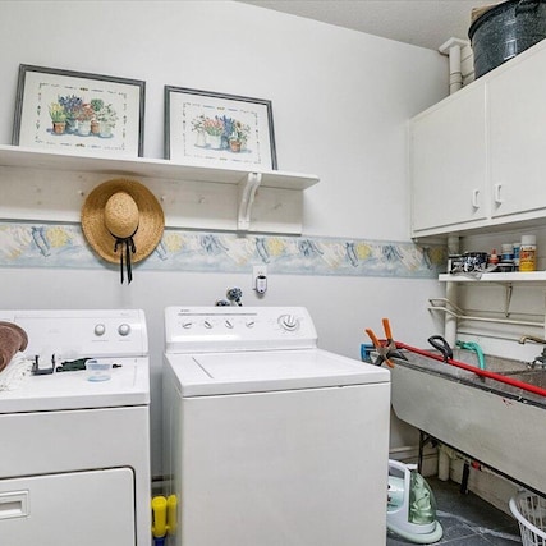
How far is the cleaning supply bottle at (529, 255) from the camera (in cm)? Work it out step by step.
Edge pixels: (528, 235), (527, 271)
Real size ≈ 17.3 cm
Apparent size = √((528 - 527)² + (271 - 235)²) = 36 px
Focal length ≈ 400 px
Depth = focal length × real size / apparent size = 400 × 17.3 / 36 = 192.2 cm
